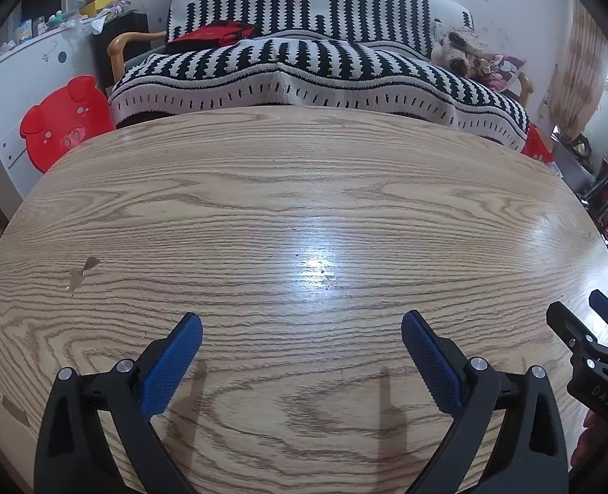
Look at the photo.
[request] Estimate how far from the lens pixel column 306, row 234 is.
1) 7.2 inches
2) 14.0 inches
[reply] 1
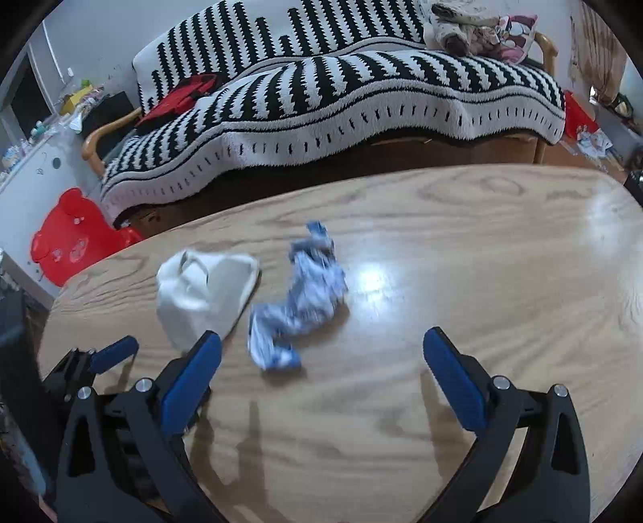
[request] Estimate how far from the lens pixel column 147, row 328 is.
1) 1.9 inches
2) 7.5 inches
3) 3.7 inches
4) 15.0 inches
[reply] 2
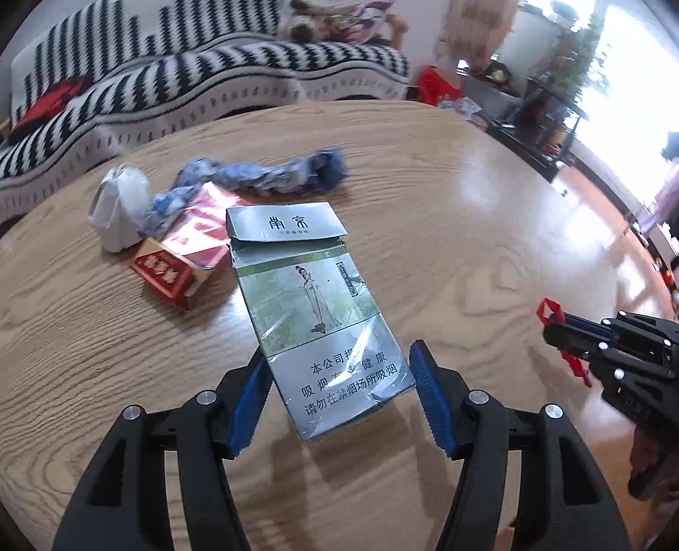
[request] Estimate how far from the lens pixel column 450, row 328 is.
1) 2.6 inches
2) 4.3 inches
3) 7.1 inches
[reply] 3
